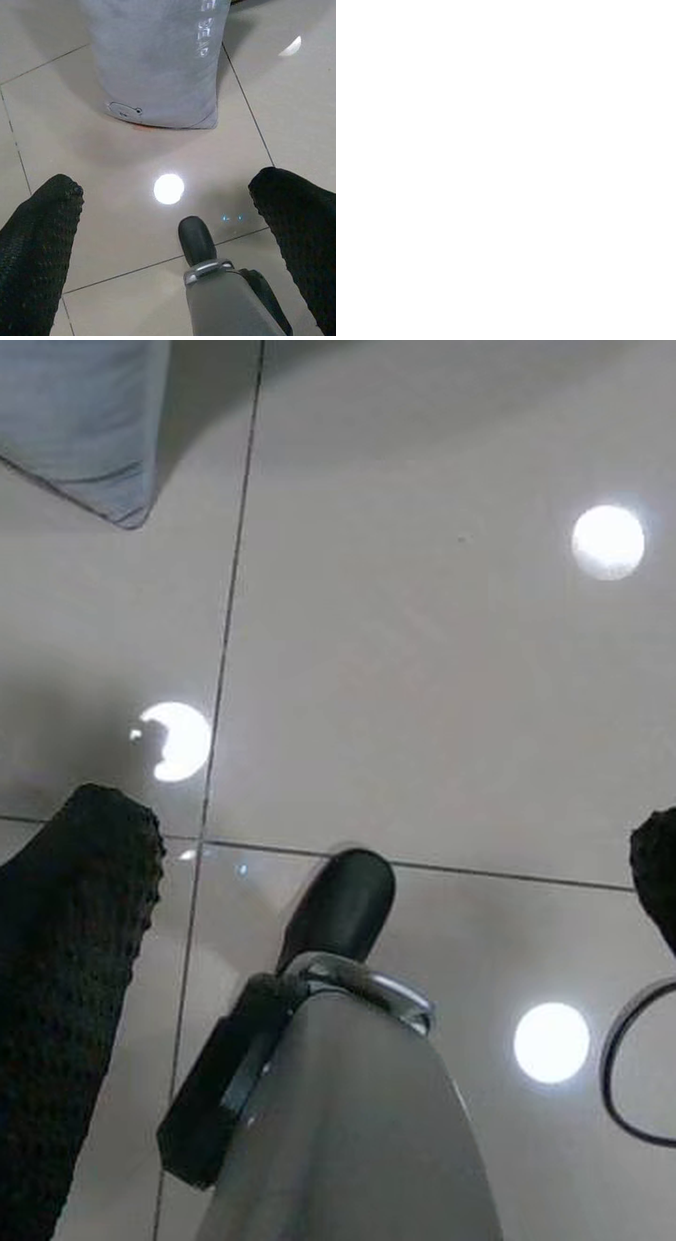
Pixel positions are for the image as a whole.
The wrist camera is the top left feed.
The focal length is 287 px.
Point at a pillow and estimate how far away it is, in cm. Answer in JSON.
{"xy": [155, 63], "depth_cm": 49.1}
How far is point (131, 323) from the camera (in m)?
0.646
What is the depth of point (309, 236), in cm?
7.3
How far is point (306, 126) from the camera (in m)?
0.630
